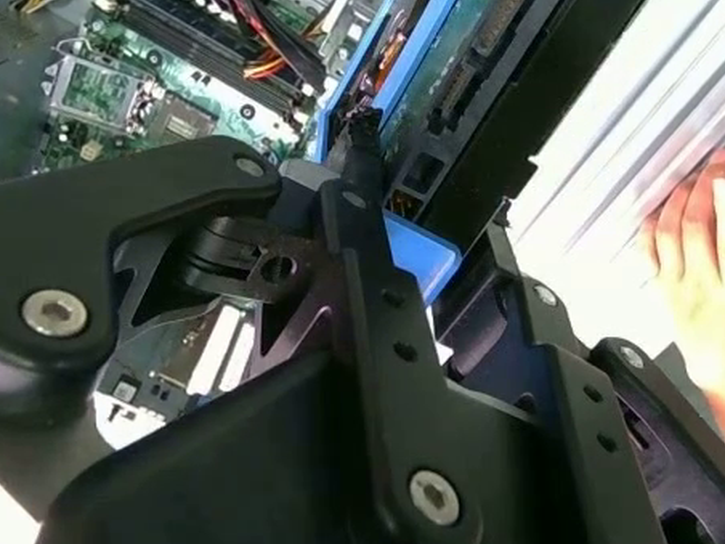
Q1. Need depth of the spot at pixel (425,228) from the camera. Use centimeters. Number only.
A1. 13.2

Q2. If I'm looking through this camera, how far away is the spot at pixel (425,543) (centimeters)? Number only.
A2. 6.2

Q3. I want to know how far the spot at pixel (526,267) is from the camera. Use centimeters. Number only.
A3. 53.2

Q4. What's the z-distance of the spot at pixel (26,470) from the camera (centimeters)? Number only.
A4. 6.4

